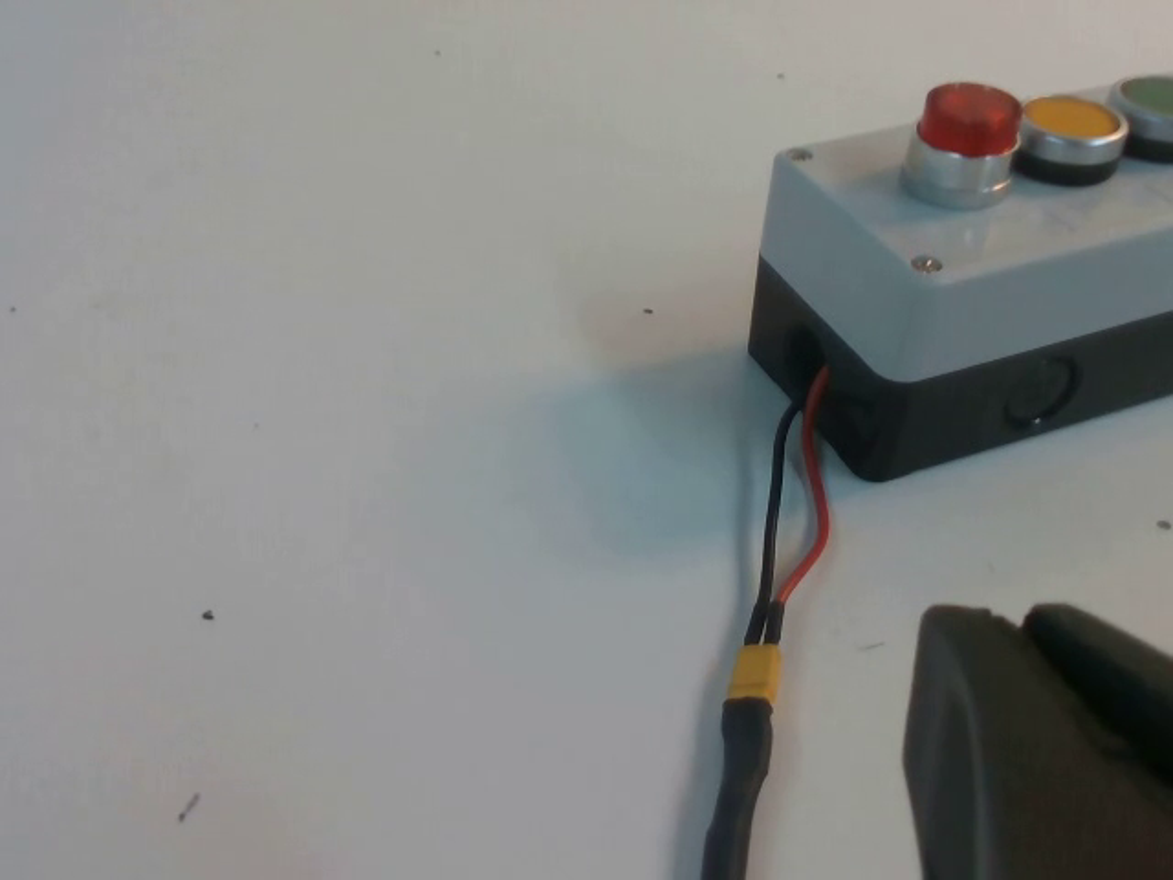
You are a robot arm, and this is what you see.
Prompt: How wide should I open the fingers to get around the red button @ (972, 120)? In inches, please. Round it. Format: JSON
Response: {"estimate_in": 1}

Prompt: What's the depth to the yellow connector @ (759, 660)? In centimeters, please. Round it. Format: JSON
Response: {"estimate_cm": 26}

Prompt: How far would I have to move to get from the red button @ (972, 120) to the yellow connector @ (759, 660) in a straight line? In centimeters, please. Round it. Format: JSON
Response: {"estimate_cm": 14}

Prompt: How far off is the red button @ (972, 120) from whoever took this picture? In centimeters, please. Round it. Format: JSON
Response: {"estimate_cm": 28}

